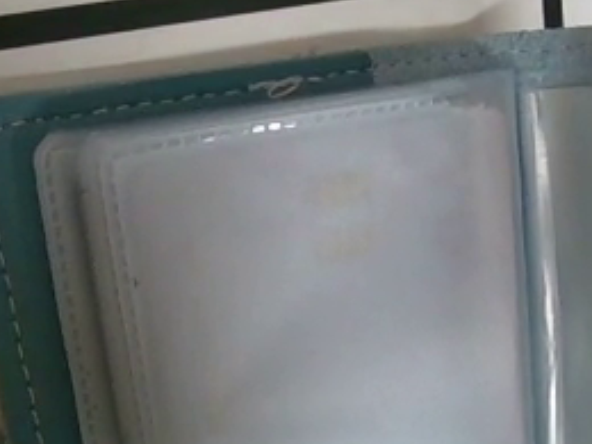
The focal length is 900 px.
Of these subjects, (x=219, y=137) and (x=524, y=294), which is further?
(x=524, y=294)

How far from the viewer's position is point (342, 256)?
120mm

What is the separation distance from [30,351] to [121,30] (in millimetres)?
42

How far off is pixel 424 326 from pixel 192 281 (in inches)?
1.38

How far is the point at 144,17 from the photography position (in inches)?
4.57

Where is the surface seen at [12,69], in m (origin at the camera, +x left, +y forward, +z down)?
(0.034, 0.110, -0.018)

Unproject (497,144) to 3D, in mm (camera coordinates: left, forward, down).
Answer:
(-29, 128, -11)

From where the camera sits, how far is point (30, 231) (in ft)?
0.364

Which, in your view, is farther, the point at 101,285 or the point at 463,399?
the point at 463,399

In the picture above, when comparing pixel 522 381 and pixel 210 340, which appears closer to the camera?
pixel 210 340

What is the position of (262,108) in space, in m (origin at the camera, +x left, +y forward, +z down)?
(0.004, 0.116, -0.014)

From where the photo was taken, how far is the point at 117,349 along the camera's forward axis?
0.111m

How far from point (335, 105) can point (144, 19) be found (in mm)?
27

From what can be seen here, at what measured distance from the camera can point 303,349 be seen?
0.391 feet

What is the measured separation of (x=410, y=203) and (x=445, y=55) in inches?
0.96

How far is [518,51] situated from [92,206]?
0.068 metres

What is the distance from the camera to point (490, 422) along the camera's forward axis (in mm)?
135

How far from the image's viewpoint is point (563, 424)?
0.143 meters

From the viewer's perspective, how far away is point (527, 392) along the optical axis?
0.137 m

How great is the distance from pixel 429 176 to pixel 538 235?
0.075 feet

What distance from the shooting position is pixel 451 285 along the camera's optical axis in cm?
12.8
